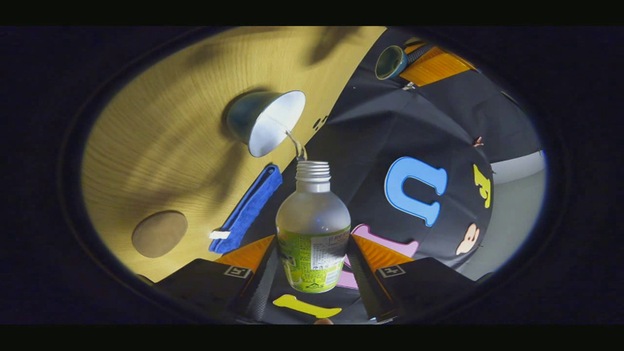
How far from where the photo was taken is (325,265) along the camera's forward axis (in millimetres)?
109

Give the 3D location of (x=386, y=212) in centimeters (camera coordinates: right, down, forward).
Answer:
(26.1, 10.2, 46.3)

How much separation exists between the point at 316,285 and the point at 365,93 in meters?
0.775

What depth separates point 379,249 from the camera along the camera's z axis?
102 mm

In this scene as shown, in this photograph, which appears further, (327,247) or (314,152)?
(314,152)

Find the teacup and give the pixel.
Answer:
(265, 122)

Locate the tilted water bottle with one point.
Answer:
[313,234]

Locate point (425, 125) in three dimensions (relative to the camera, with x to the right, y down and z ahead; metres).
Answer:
(0.537, -0.334, 0.456)

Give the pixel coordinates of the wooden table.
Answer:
[161,146]

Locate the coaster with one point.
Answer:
(160, 233)

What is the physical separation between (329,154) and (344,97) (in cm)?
35.8

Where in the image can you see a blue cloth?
(248, 207)

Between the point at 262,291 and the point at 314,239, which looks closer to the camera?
the point at 262,291

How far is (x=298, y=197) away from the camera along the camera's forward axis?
116mm

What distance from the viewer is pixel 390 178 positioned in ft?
1.631

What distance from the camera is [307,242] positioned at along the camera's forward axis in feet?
0.338

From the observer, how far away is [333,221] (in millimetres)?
108

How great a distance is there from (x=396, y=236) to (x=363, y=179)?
0.273m

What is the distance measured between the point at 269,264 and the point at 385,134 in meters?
0.702

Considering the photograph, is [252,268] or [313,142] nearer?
[252,268]

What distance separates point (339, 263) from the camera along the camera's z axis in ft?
0.392

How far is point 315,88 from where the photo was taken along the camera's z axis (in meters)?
0.272
